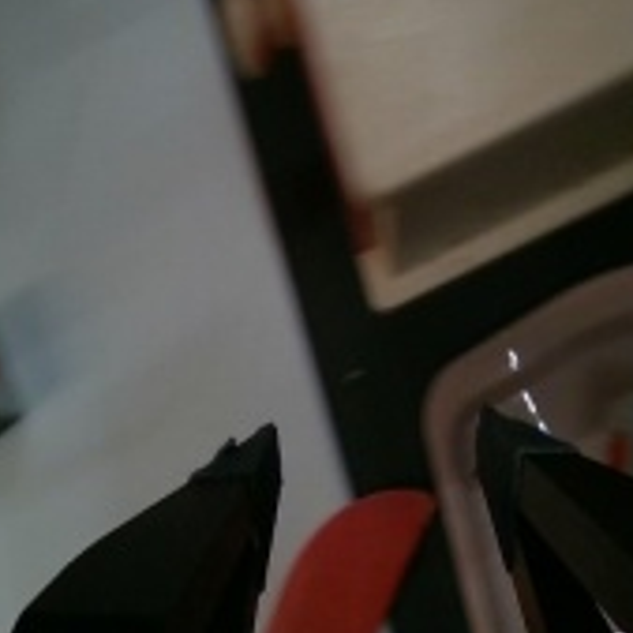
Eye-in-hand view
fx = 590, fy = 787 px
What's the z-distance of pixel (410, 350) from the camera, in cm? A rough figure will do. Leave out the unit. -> 23
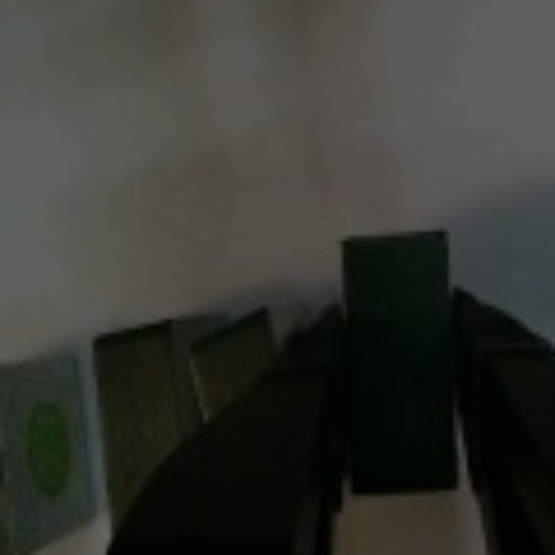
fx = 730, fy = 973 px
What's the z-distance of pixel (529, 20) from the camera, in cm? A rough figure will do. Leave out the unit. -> 18
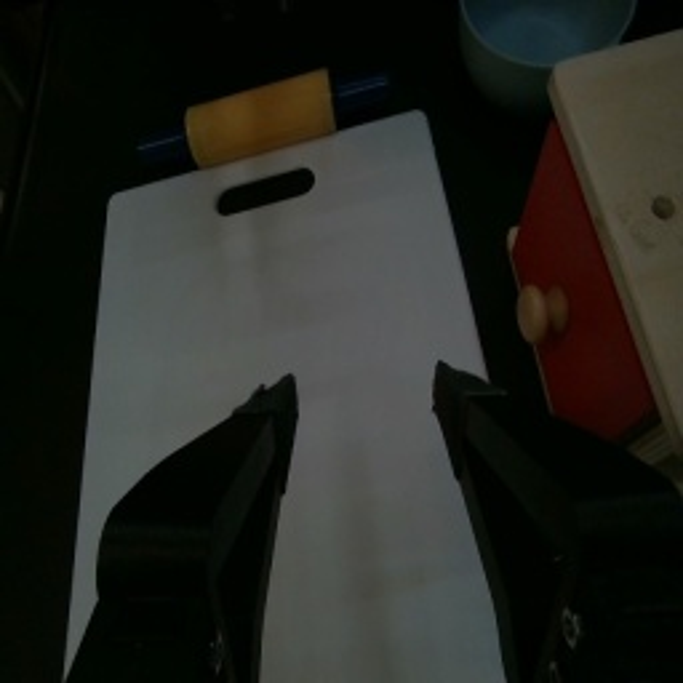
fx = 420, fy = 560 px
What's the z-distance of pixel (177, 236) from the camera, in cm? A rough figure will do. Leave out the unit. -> 32
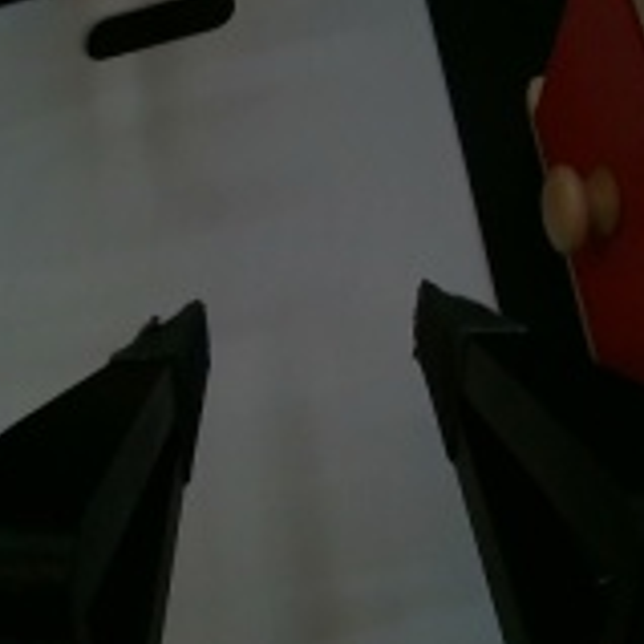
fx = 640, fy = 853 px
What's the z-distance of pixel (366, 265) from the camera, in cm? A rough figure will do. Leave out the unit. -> 27
